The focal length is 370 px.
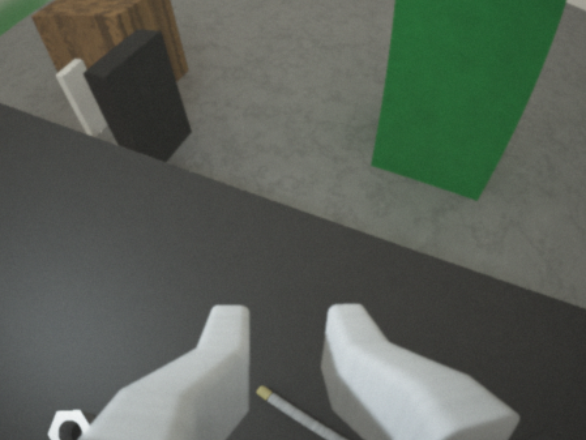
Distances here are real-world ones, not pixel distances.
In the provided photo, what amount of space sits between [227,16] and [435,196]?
2054mm

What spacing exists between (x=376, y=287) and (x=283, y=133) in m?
1.482

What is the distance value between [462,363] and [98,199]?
39.2cm

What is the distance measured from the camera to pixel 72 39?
5.330 feet

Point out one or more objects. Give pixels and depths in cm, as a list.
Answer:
- pen [312, 423]: 23.9 cm
- nut [65, 430]: 22.5 cm

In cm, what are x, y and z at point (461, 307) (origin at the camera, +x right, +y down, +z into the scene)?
(14.6, 7.7, 29.0)

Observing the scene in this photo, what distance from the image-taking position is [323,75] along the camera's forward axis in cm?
196.4

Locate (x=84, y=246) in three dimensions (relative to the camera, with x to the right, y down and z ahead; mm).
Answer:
(-212, 30, 333)

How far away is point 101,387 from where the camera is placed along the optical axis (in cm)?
25.7

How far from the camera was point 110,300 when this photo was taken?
301 mm

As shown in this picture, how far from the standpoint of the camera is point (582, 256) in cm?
127.6

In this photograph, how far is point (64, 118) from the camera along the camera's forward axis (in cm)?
188.2

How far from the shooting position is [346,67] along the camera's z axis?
6.572 ft

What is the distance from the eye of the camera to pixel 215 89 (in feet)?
6.323
